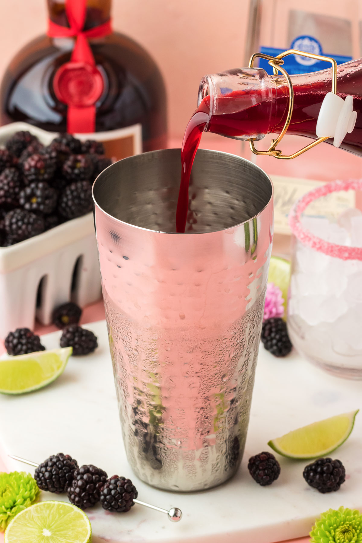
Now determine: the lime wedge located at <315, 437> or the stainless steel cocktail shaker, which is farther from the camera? lime wedge
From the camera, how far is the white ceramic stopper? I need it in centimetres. 45.3
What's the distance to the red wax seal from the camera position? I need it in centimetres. 73.4
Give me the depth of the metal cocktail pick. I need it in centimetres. 48.3
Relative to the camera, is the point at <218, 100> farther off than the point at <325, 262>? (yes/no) No.
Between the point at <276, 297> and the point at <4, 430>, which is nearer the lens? point at <4, 430>
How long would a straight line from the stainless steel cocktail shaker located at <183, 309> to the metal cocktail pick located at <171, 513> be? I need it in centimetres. 11.2
